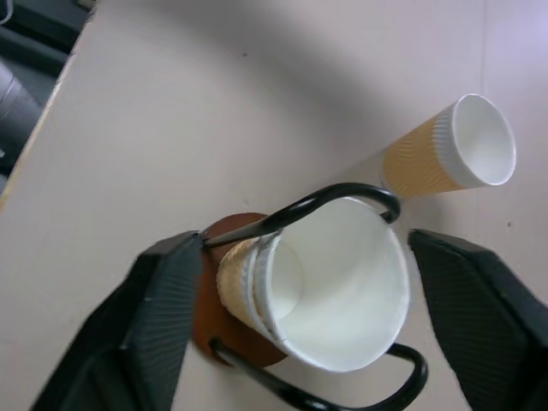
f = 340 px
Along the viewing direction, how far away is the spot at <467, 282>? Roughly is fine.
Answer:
That's 3 inches.
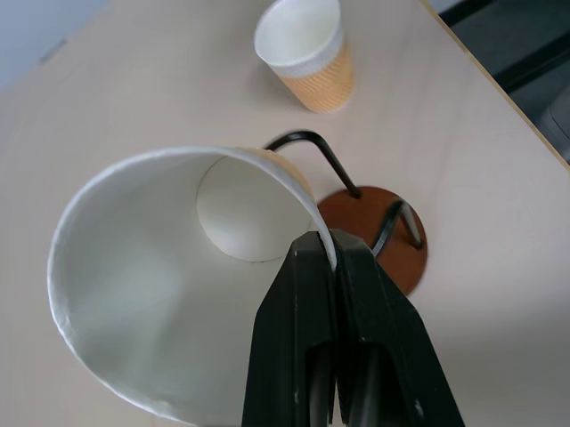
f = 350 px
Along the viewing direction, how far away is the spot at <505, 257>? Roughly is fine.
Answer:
That's 10 inches.
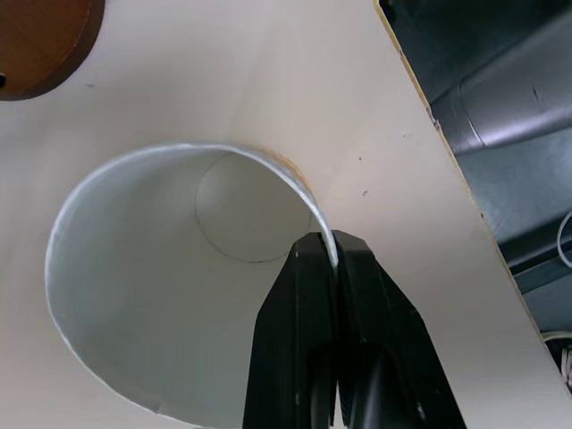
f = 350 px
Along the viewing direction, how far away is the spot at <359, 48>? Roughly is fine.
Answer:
That's 7 inches.
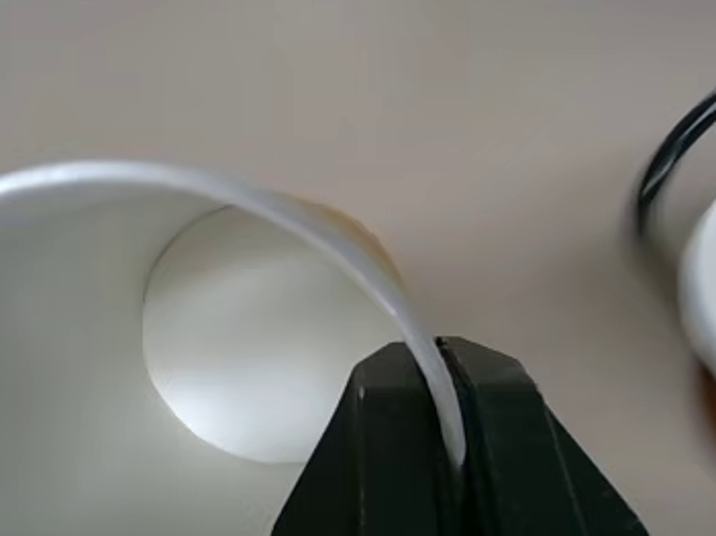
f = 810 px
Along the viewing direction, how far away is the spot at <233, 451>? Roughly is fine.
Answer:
That's 6 inches.
